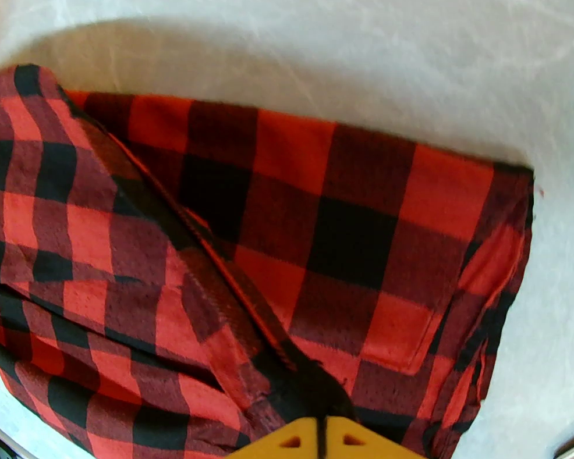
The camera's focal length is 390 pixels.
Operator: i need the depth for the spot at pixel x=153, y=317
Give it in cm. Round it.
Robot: 22 cm.
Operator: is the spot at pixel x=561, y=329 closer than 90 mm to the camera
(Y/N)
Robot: N
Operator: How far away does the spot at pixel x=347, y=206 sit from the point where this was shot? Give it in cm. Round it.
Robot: 18 cm, roughly.
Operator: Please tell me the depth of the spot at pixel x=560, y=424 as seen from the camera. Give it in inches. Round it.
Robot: The camera is 7 in from the spot at pixel x=560, y=424.
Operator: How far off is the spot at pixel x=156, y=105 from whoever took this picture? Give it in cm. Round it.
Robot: The spot at pixel x=156, y=105 sits about 20 cm away.
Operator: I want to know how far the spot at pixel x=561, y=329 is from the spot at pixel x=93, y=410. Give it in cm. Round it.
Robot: They're about 30 cm apart.
